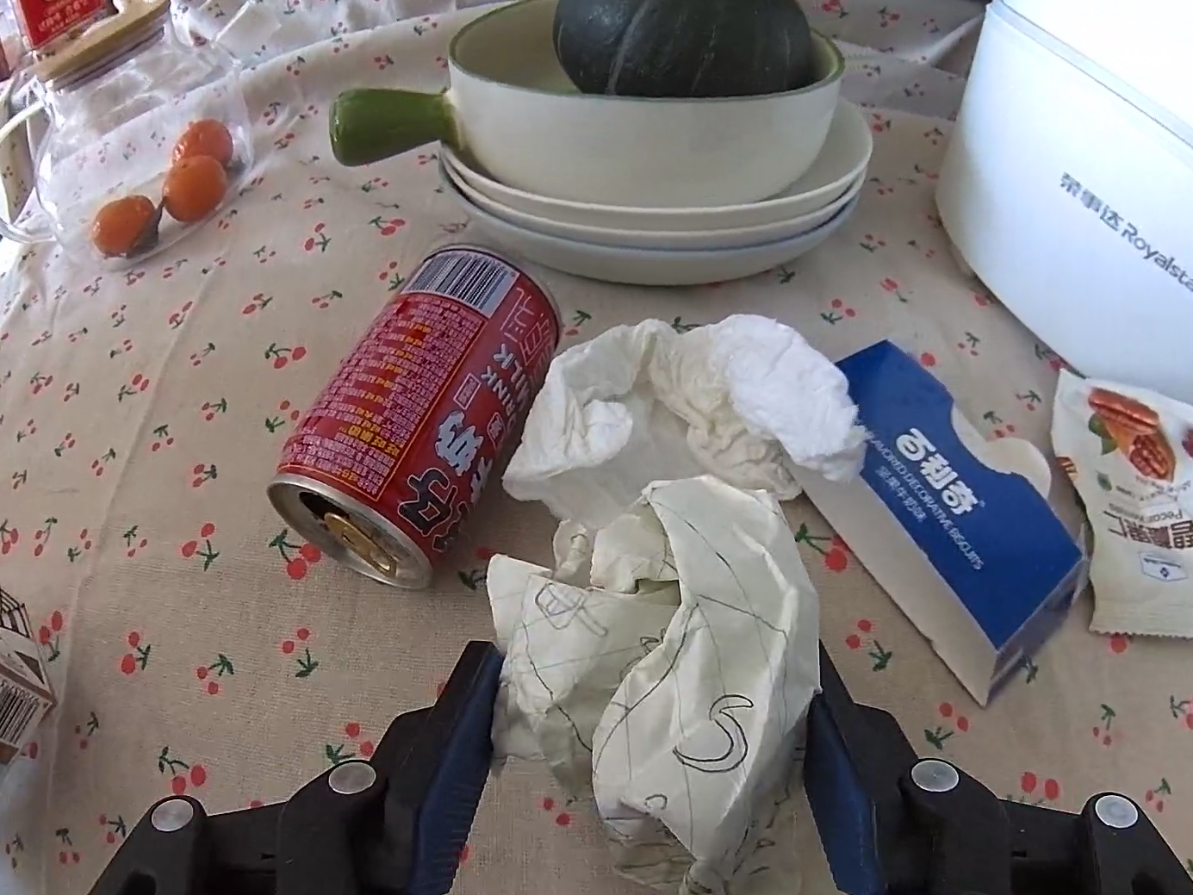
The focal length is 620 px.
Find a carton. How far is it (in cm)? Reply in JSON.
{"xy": [948, 519], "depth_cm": 14.0}
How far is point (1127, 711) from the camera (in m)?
0.135
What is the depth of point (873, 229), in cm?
25.2
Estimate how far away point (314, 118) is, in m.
0.309
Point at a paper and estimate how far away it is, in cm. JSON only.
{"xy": [661, 680], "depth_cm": 8.6}
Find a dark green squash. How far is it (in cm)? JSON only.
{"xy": [647, 22], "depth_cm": 16.3}
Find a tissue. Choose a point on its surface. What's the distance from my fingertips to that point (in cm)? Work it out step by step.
Where the fingertips would meet: pixel (647, 648), depth ~ 12.9 cm
Tissue: pixel (733, 400), depth ~ 15.5 cm
Forward = object depth - fingertip depth = 15.5 - 12.9 = 2.6 cm
Right of the fingertips ~ 2.2 cm
Down from the fingertips ~ -5.6 cm
Distance = sqrt(forward**2 + right**2 + down**2) = sqrt(2.6**2 + 2.2**2 + (-5.6)**2) = 6.6 cm
